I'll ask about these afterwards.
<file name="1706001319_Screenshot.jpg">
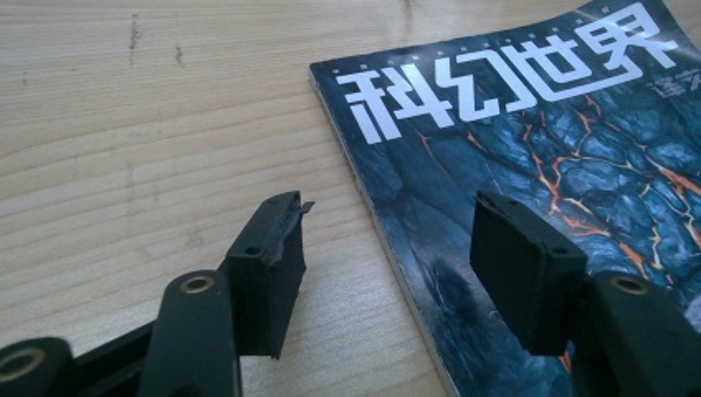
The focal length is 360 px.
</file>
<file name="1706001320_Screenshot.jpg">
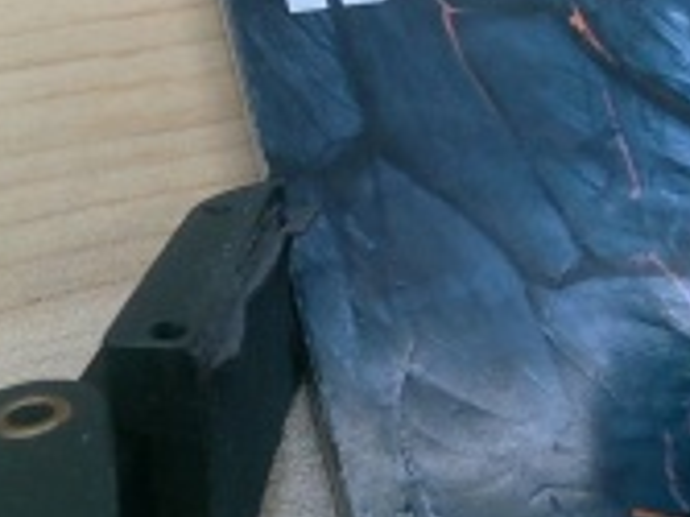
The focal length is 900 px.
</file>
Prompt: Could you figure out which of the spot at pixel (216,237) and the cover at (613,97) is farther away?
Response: cover at (613,97)

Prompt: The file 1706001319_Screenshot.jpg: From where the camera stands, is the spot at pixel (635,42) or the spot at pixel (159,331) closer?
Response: spot at pixel (159,331)

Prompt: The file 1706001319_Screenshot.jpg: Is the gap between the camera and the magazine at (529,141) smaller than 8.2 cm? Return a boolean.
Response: false

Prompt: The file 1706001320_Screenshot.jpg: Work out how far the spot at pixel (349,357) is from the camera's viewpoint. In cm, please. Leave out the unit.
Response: 10.6

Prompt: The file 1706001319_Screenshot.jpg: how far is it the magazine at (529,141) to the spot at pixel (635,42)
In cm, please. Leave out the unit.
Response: 9.6

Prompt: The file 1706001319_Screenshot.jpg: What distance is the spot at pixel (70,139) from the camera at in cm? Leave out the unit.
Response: 14.0

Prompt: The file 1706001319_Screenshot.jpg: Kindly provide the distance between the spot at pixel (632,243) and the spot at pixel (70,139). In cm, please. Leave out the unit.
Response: 21.3

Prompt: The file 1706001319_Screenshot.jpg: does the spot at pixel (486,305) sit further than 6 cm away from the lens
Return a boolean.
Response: true

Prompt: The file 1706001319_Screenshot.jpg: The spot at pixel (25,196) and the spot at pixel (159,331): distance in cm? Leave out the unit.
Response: 11.5

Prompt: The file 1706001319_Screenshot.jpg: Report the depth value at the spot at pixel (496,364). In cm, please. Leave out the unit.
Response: 10.1

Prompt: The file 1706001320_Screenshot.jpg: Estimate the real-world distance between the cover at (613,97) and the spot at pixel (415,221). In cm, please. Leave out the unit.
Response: 3.6

